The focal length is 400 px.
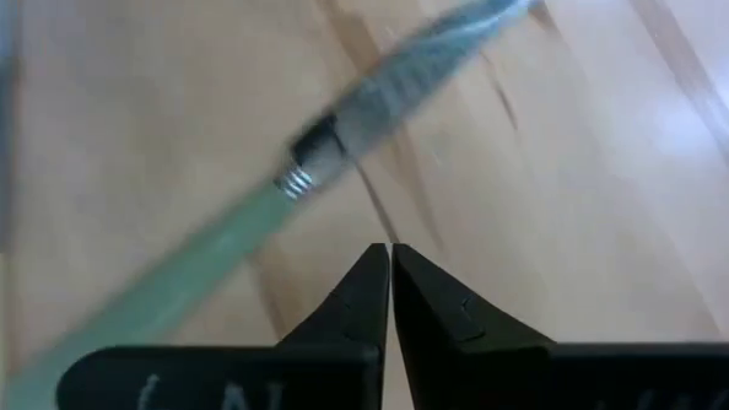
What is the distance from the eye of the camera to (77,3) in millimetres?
131

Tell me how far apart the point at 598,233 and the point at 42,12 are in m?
0.201

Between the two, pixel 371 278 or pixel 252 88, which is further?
pixel 252 88

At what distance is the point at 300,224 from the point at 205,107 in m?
0.050

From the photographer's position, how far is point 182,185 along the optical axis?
125 mm

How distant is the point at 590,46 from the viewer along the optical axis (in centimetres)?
14.4

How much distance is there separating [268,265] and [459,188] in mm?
66

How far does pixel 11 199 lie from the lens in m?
0.120

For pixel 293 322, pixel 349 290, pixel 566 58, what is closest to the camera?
pixel 349 290

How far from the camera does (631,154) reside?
0.454ft

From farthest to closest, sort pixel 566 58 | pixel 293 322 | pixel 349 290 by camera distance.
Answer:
pixel 566 58
pixel 293 322
pixel 349 290

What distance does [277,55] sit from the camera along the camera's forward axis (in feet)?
0.439

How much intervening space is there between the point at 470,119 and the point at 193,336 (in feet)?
0.367

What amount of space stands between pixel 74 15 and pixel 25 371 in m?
0.113

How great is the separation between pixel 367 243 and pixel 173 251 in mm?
60

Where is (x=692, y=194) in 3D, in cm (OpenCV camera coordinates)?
(11.2, -0.4, 13.8)

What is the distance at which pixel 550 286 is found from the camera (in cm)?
12.9

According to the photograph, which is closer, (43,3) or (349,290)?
(349,290)

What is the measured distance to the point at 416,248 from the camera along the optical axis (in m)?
0.128

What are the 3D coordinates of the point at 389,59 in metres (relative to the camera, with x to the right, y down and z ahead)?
(0.009, -0.050, 0.137)

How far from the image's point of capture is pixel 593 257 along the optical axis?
13.2 cm

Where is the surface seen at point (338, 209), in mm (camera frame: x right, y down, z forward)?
(-9, 1, 128)
